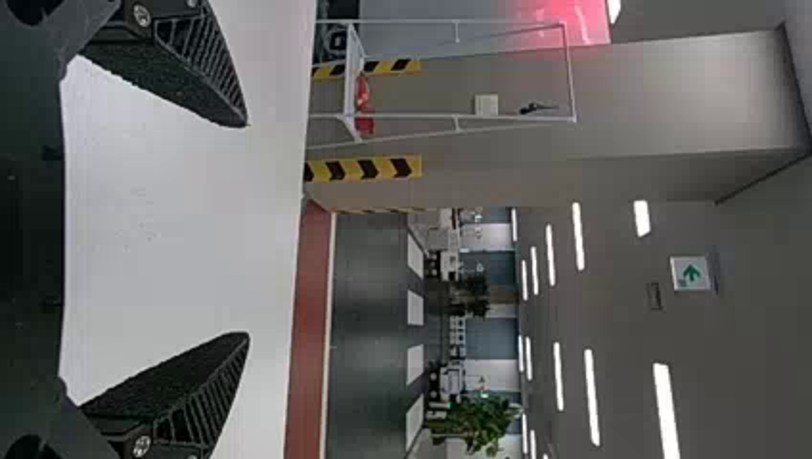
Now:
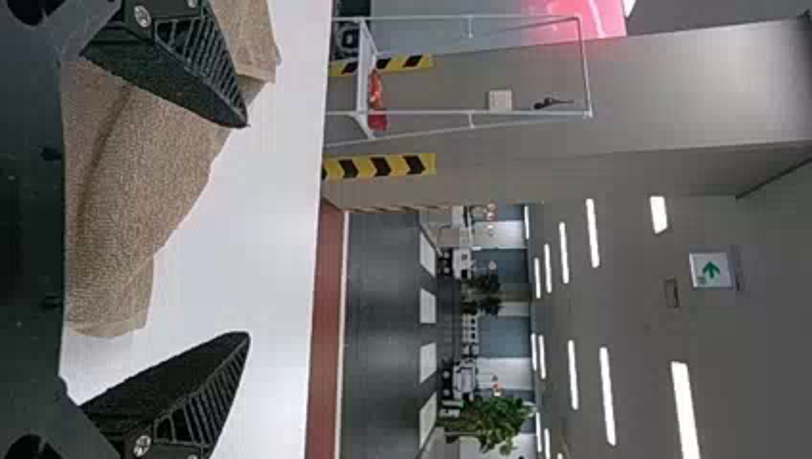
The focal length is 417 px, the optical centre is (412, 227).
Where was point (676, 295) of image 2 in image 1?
[659, 297]
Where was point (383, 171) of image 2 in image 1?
[371, 173]
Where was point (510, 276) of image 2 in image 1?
[497, 278]
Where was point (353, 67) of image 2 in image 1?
[340, 70]
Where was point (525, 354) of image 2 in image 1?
[512, 356]
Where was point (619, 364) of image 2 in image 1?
[604, 365]
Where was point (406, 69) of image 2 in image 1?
[394, 72]
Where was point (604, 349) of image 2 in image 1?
[588, 350]
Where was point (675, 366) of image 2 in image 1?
[657, 367]
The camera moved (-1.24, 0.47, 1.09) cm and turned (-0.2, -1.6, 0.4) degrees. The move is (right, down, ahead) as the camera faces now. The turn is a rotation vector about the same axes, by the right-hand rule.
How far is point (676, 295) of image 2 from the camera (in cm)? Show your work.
Same point in image 1: (659, 297)
Lens distortion: small
Corrected for the turn = (659, 297) rotated by (0.2, 1.6, -0.4) degrees = (675, 295)
Disparity in x = 675 − 676 = -1 px, too small to triangulate
Estimated depth ≈ 360.9 cm
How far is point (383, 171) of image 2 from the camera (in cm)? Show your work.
Same point in image 1: (371, 173)
Lens distortion: small
Corrected for the turn = (371, 173) rotated by (0.2, 1.6, -0.4) degrees = (382, 172)
Disparity in x = 382 − 383 = -1 px, too small to triangulate
Estimated depth ≈ 233.4 cm
